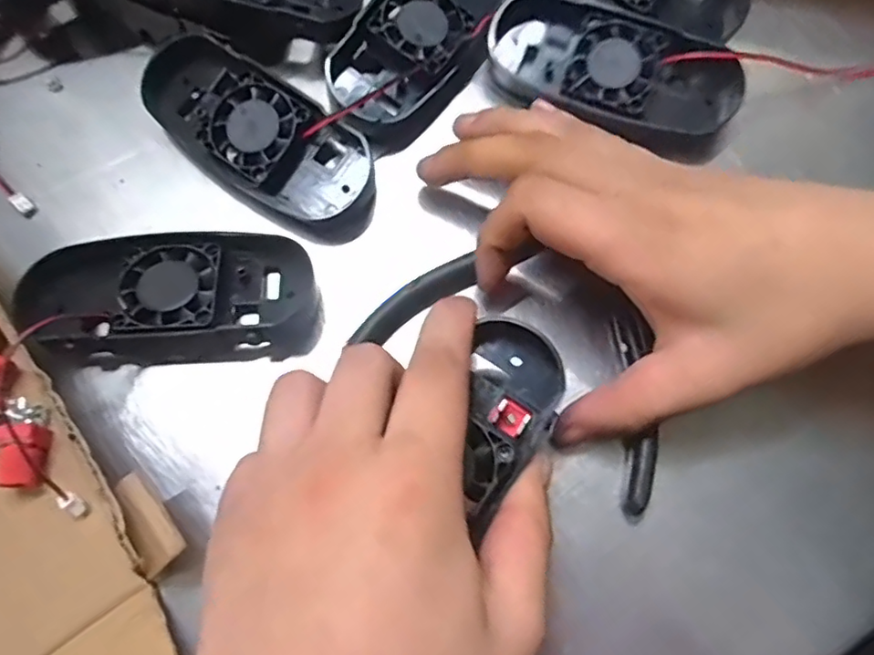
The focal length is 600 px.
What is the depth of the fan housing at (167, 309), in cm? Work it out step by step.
Opposite edges: (11, 309), (319, 292)
Real span ≈ 12.7 cm
Span in the image = √((319 − 11)² + (309 − 292)²) = 308 px
Distance from the camera = focal length × real span ÷ span in the image = 600 × 12.7 ÷ 308 = 24.7 cm
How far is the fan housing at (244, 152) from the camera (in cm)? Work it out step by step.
Opposite edges: (148, 62), (370, 219)
Real span ≈ 12.3 cm
Span in the image = √((370 − 148)² + (219 − 62)²) = 272 px
Distance from the camera = focal length × real span ÷ span in the image = 600 × 12.3 ÷ 272 = 27.1 cm
